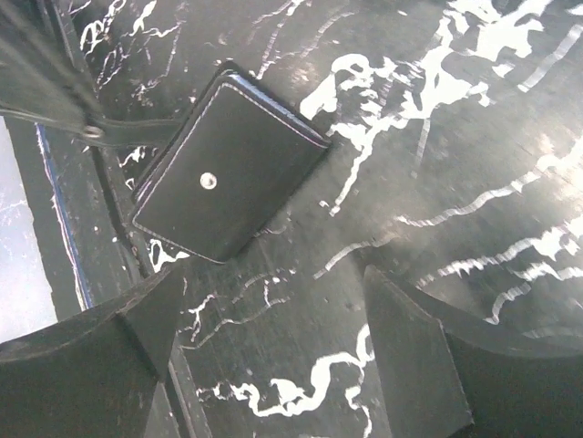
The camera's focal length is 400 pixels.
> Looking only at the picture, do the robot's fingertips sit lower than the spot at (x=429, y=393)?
No.
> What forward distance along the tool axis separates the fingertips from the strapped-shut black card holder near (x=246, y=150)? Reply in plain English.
Approximately 0.086 metres.
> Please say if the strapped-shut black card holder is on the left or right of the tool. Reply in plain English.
That's left.
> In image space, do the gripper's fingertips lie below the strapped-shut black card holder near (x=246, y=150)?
Yes.
